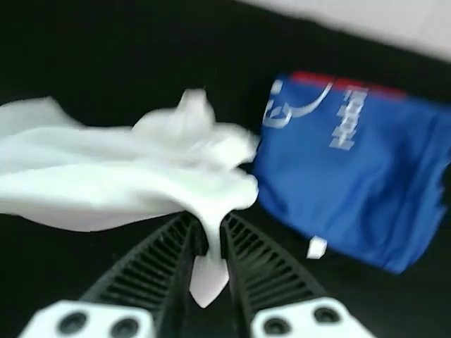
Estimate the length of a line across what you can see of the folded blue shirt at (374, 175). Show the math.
Physical size ≈ 16.6 cm
Edge pixels: (261, 143), (441, 194)
Size in pixels = sqrt((441 - 261)^2 + (194 - 143)^2) = 187 px
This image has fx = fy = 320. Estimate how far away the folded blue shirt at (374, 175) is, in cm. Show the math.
Depth = focal length * physical size / size in pixels = 320 * 16.6 / 187 = 28.4 cm
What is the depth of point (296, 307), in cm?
7.8
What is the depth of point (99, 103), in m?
0.344
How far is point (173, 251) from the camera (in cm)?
10.5
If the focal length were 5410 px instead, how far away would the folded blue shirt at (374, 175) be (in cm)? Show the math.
Depth = focal length * physical size / size in pixels = 5410 * 16.6 / 187 = 480.2 cm
